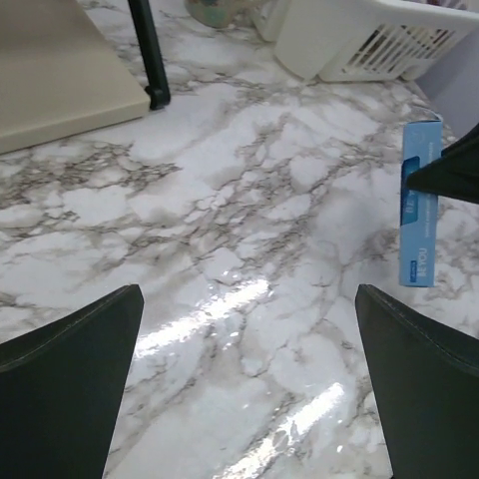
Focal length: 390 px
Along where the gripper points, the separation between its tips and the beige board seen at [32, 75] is 0.282 m.
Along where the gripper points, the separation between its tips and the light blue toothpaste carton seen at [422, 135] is 0.223 m.
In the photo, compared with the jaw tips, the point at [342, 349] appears lower.
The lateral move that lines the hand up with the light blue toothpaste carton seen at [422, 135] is 0.153 m right.
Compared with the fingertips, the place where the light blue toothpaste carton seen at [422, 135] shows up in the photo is higher.
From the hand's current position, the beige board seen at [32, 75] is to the left.
